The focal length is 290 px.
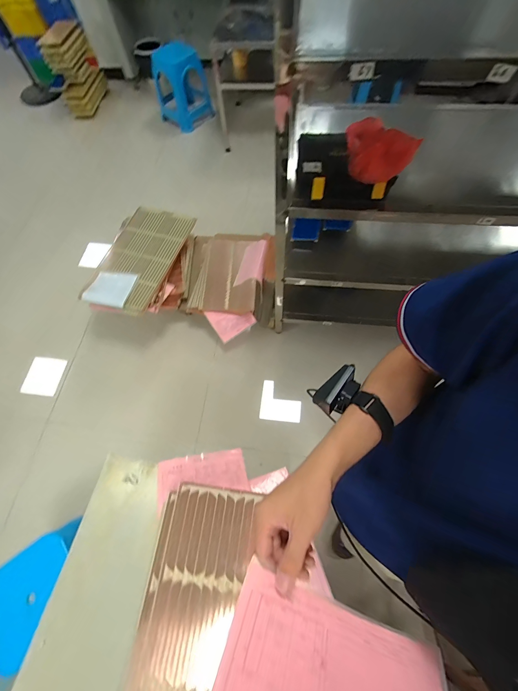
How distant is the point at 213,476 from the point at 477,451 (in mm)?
604

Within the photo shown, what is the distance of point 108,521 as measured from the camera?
0.701 metres

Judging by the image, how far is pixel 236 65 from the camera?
2.047m

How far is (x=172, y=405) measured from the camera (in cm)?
172.7

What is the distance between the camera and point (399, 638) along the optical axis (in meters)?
0.297

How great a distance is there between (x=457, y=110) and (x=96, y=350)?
1.925 metres

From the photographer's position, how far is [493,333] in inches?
7.85

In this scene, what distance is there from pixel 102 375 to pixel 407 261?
1.627 meters

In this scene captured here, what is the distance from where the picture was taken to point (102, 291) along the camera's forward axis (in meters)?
1.457

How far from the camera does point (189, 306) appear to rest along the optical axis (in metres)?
1.645

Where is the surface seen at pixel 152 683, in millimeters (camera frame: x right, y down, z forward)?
(-185, 587, 504)

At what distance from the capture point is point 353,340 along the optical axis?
1606 mm

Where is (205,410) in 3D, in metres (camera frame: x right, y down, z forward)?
(-0.329, 0.402, 1.796)

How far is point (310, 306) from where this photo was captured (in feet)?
4.957

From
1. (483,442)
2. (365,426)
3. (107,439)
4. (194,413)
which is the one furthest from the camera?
(194,413)

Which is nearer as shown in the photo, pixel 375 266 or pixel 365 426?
pixel 365 426

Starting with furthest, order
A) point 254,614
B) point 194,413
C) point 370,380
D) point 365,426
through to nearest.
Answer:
point 194,413 > point 370,380 > point 365,426 > point 254,614

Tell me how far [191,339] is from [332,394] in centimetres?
145.0

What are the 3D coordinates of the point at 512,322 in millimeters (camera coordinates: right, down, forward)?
(161, -15, 185)

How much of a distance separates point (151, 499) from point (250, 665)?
54.7cm

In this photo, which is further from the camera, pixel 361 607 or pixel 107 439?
pixel 107 439

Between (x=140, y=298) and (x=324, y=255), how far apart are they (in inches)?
36.38

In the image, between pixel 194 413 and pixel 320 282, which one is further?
pixel 194 413
